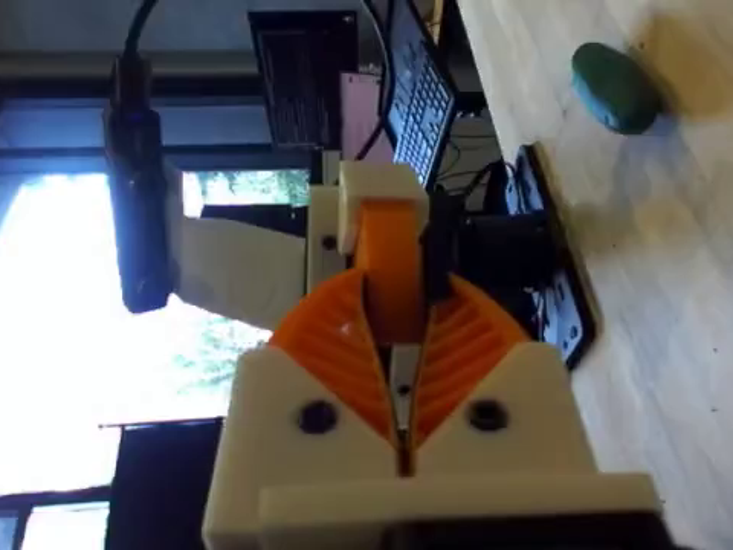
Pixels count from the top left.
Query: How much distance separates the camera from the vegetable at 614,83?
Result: around 30.7 cm
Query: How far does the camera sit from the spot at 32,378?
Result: around 331.8 cm
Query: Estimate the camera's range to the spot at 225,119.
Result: around 415.9 cm
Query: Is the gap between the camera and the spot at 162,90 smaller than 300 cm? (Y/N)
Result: N
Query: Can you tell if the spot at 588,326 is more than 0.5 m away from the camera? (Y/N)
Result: N
